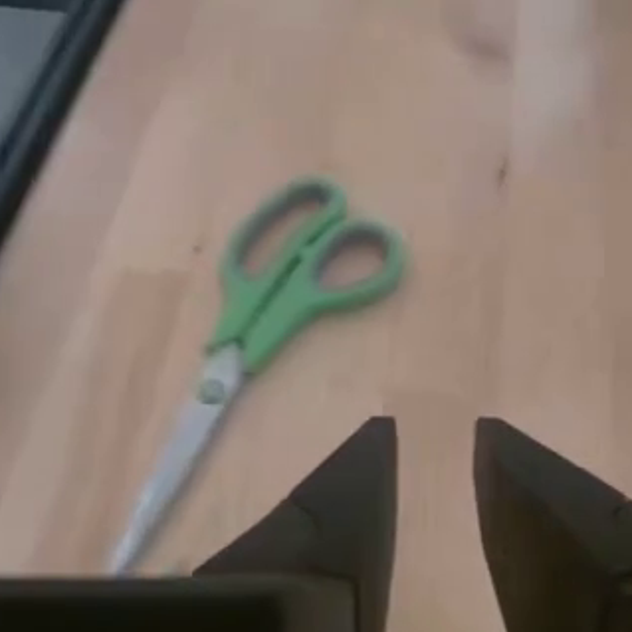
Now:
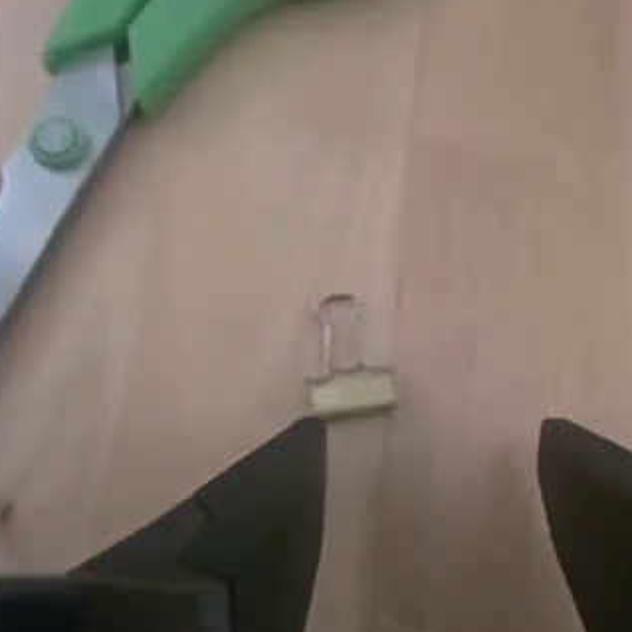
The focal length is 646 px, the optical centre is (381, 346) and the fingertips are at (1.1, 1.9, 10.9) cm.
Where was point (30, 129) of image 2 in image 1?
[194, 387]
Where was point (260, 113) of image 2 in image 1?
[308, 375]
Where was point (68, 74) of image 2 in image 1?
[215, 357]
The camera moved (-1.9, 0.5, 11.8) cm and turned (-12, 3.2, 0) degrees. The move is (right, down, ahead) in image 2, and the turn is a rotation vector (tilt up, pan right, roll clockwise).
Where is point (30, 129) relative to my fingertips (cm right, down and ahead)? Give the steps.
Match in image 1: (194, 387)
Lens distortion: small
With the camera's turn undone = (194, 387) rotated by (12, -3.2, 0) degrees = (152, 250)
Shift in x = 152 - 30 = 122 px
Pixels from centre = 152 - 381 = -229 px
Depth = (focal length * move right - pixels from centre * move ahead) / shift = (646 * (-1.9) - (-229) * 11.8) / 122 = (-1227.4 - (-2702.2)) / 122 = 1474.8 / 122 = 12.1 cm
Right of the camera = (x - centre x) * depth / focal length = (30 - 381) * 12.1 / 646 = -6.6 cm
Down from the camera = (y - centre y) * depth / focal length = (129 - 346) * 12.1 / 646 = -4.1 cm
Offset = (right, down, depth) - fingertips = (-6.6, -4.1, 12.1) - (1.1, 1.9, 10.9) = (-7.7, -6.0, 1.2) cm
Between the fingers? no
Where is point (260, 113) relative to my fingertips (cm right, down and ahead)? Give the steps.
Match in image 1: (308, 375)
Lens distortion: small
With the camera's turn undone = (308, 375) rotated by (12, -3.2, 0) degrees = (270, 238)
Shift in y = 238 - 113 = 125 px
Pixels from centre = 238 - 346 = -108 px
Depth = (focal length * move down - pixels from centre * move ahead) / shift = (646 * 0.5 - (-108) * 11.8) / 125 = (323 - (-1274.4)) / 125 = 1597.4 / 125 = 12.8 cm
Right of the camera = (x - centre x) * depth / focal length = (260 - 381) * 12.8 / 646 = -2.4 cm
Down from the camera = (y - centre y) * depth / focal length = (113 - 346) * 12.8 / 646 = -4.6 cm
Offset = (right, down, depth) - fingertips = (-2.4, -4.6, 12.8) - (1.1, 1.9, 10.9) = (-3.5, -6.5, 1.9) cm
Between the fingers? no
